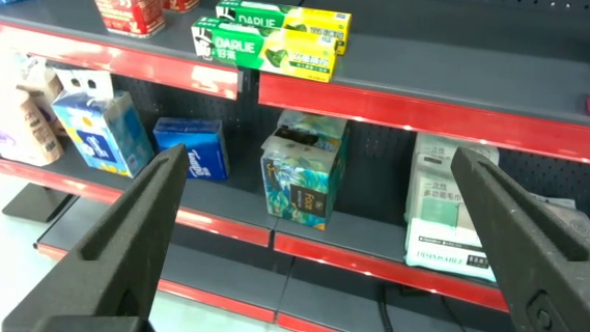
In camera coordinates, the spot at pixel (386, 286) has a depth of 98 cm.
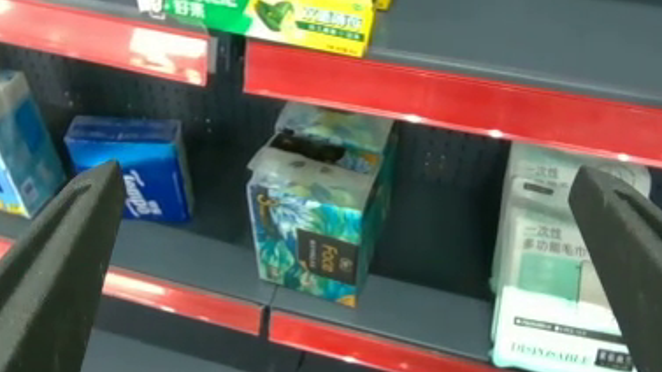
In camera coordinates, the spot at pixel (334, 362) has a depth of 101 cm.
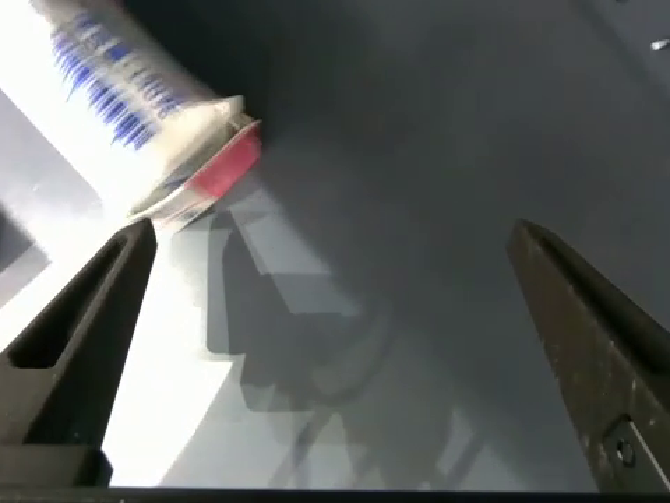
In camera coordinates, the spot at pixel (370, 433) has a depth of 18 cm.
